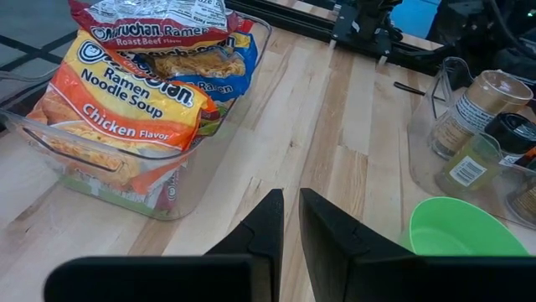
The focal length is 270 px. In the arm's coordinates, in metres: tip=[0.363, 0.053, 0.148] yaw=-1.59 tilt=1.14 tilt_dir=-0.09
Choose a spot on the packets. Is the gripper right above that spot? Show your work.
Packets: pixel (137, 92)
Where the gripper would land: below the picture
Offset right in the picture ≈ -0.110 m
Offset up in the picture ≈ 0.125 m
Picture right, in the arm's axes = (cos(yaw), sin(yaw)) = (cos(-1.59), sin(-1.59)) = (-0.019, -1.000)
Picture up, in the arm's axes = (-sin(yaw), cos(yaw)) = (1.000, -0.019)
Move = offset right × picture right + offset up × picture up = -0.110 × (-0.019, -1.000) + 0.125 × (1.000, -0.019) = (0.127, 0.108) m
Goal = tip + move = (0.363, 0.053) + (0.127, 0.108) = (0.490, 0.161) m
Distance to move = √(0.127² + 0.108²) = 0.167 m
Lined up (within 0.02 m)? 0.167 ≥ 0.02, so no
